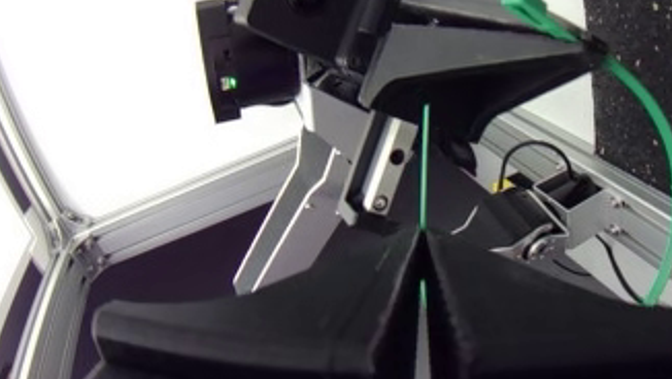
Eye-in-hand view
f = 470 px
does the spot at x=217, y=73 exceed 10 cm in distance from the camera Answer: Yes
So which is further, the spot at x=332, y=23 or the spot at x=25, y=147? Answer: Of the pair the spot at x=332, y=23 and the spot at x=25, y=147, the one farther out is the spot at x=25, y=147.
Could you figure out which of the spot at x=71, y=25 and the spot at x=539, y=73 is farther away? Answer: Of the spot at x=71, y=25 and the spot at x=539, y=73, the more distant from the viewpoint is the spot at x=71, y=25.
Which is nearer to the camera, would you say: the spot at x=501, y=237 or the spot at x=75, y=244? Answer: The spot at x=501, y=237 and the spot at x=75, y=244 differ in depth, and the closer of them is the spot at x=501, y=237.
